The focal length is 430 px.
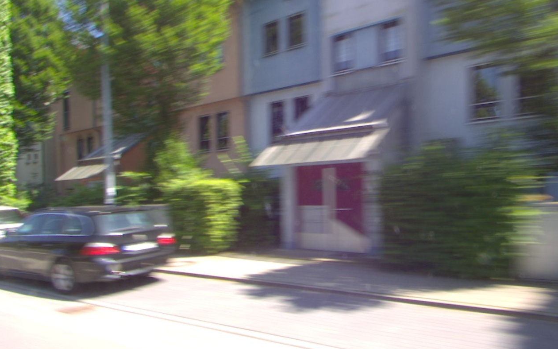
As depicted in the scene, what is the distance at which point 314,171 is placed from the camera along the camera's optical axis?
37.4 feet

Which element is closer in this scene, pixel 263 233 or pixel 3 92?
pixel 263 233

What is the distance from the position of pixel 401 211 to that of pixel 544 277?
2.58 meters

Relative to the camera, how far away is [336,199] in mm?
10896

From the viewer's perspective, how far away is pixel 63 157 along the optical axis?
90.6 feet

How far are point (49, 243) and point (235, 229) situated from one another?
4.48 metres

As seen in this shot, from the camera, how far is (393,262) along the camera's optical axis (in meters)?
7.82

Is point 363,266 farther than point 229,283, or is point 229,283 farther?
point 363,266

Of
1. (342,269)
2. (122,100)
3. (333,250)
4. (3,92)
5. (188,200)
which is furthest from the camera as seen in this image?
(3,92)

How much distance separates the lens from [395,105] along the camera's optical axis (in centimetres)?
1067

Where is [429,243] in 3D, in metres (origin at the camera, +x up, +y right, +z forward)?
(-1.19, 2.74, 7.58)

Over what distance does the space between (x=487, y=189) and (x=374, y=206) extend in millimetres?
2181

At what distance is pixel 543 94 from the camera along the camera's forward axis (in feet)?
24.8

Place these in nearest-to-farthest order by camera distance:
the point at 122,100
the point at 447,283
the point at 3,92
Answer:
the point at 447,283
the point at 122,100
the point at 3,92

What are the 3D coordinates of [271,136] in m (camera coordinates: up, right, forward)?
(1.35, -0.25, 16.40)

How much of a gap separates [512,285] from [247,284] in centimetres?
462

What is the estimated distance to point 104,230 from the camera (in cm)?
791

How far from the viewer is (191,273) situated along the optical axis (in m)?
9.10

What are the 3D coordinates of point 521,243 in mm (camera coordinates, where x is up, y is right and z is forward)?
(-1058, 3919, 6560)

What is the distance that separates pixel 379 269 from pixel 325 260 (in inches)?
68.0

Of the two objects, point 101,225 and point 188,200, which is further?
point 188,200

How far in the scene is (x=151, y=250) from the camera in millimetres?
8440

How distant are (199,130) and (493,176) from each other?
14305 millimetres
